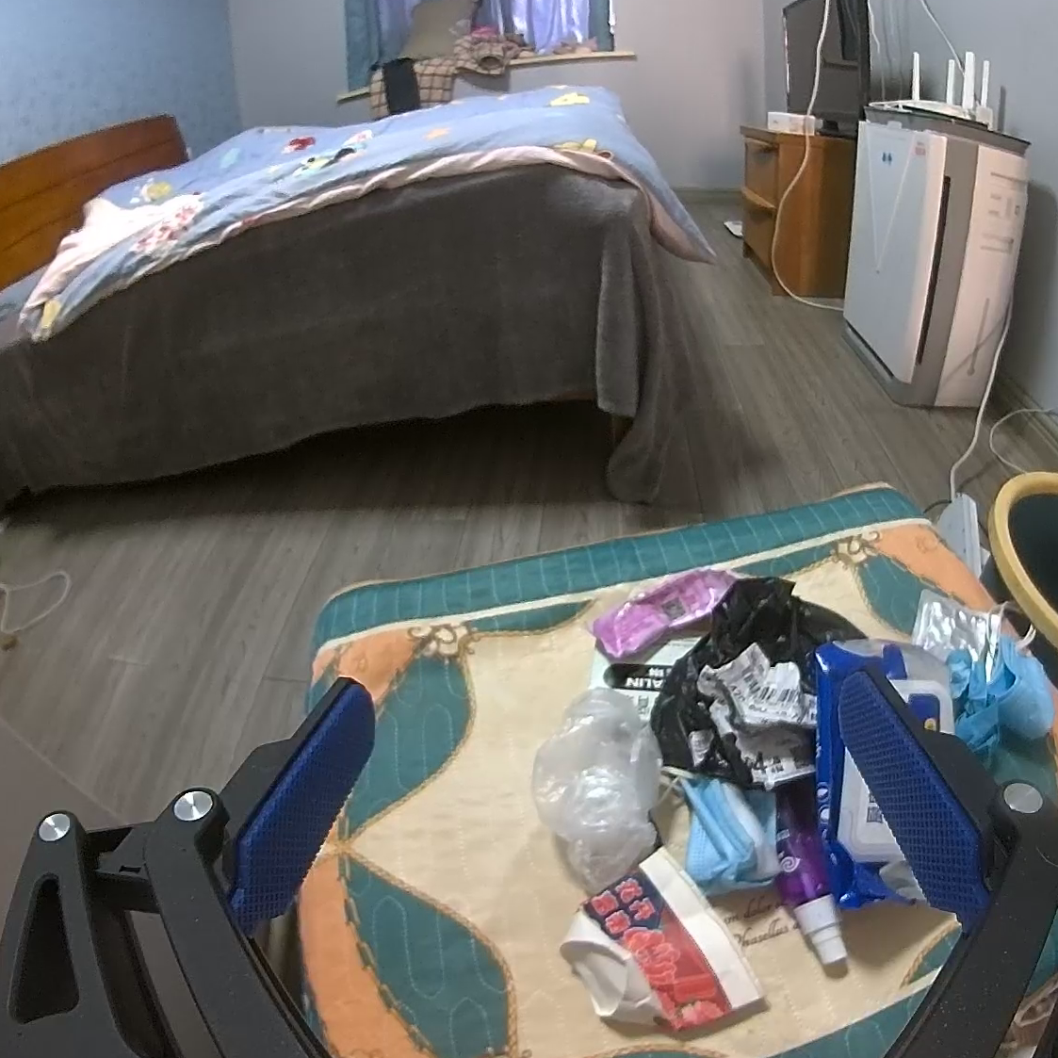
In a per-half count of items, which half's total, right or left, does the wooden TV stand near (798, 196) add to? Right
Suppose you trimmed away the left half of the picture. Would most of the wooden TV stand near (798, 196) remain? Yes
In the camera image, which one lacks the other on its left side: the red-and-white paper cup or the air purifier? The red-and-white paper cup
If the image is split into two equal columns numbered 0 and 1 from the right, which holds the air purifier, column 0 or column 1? Column 0
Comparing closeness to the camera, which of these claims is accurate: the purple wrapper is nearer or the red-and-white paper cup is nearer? The red-and-white paper cup is nearer
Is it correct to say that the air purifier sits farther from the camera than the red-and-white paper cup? Yes
